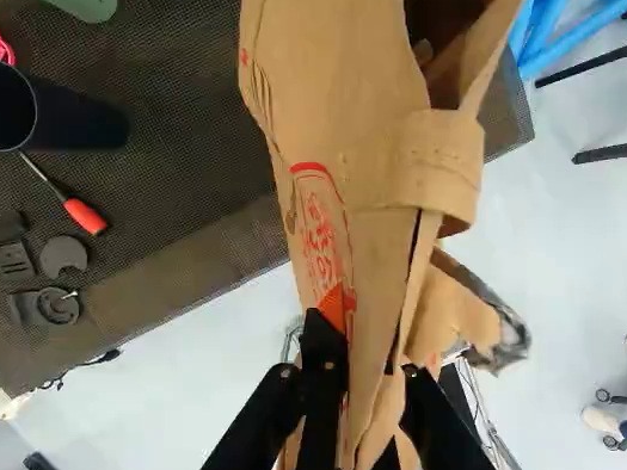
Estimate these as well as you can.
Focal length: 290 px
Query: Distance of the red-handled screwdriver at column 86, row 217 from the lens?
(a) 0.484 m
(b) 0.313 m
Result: a
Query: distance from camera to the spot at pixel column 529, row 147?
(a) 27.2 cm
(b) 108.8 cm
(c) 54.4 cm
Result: b
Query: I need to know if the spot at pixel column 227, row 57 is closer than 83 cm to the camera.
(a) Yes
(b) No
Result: a
